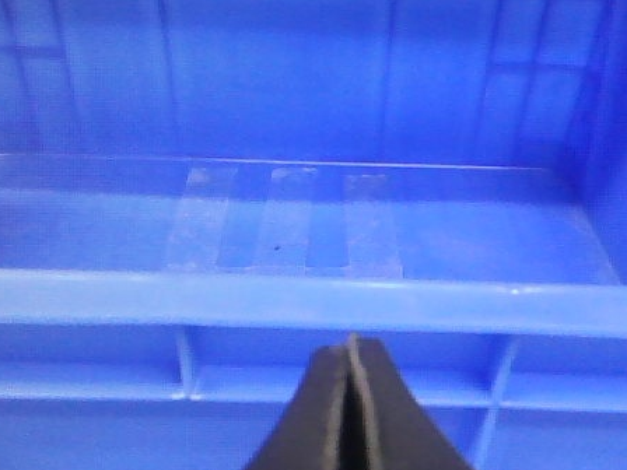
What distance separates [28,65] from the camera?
423 mm

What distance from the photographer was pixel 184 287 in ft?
0.494

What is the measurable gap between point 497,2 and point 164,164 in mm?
230

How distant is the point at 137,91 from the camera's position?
429mm

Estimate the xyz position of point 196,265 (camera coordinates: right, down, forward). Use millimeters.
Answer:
(-64, 16, 378)

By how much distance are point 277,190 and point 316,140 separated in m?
0.044

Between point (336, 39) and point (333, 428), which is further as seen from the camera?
point (336, 39)

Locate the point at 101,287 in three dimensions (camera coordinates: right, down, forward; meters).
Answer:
(-0.045, 0.011, 0.149)

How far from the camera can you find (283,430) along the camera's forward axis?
87 millimetres

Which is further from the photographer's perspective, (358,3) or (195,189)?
(195,189)

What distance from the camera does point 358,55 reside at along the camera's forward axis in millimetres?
406

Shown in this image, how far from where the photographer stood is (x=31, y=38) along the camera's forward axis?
41.3cm

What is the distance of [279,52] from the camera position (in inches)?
16.08

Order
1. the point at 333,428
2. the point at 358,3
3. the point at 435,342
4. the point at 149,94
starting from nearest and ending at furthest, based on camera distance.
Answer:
the point at 333,428, the point at 435,342, the point at 358,3, the point at 149,94

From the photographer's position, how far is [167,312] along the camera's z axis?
5.73 inches

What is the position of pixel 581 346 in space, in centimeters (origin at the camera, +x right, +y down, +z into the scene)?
(5.9, 2.4, 14.9)

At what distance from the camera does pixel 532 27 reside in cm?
39.2

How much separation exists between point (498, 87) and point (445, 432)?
29.2cm

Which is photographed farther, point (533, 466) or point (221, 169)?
point (221, 169)

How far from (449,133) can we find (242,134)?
13.3cm

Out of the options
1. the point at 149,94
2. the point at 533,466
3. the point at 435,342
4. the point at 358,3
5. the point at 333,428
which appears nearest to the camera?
the point at 333,428

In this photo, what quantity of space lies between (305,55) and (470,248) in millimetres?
151

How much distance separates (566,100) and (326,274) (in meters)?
0.188
